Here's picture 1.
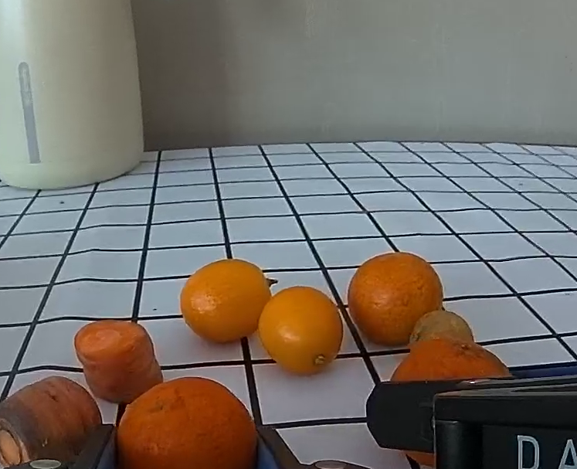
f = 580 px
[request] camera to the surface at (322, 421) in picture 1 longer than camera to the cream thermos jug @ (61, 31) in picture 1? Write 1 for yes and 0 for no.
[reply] 0
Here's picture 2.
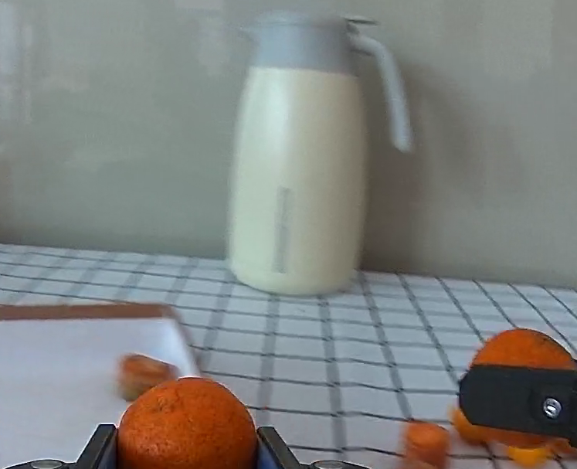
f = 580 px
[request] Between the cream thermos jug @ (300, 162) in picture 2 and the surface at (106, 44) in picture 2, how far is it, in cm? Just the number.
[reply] 29.8
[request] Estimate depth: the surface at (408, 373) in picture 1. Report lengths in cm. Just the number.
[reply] 16.6
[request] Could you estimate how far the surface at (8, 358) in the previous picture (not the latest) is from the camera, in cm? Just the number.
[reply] 21.4
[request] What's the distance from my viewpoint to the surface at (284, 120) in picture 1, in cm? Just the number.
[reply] 57.8
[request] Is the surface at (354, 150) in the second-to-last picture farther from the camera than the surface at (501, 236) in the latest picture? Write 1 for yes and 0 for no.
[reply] 0
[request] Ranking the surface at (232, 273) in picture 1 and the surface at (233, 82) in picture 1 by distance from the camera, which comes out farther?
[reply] surface at (233, 82) in picture 1
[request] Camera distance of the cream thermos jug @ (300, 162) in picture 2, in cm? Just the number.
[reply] 52.7
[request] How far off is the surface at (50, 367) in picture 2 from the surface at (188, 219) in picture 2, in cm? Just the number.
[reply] 34.8
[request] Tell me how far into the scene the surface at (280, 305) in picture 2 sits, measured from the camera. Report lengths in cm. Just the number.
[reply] 52.6
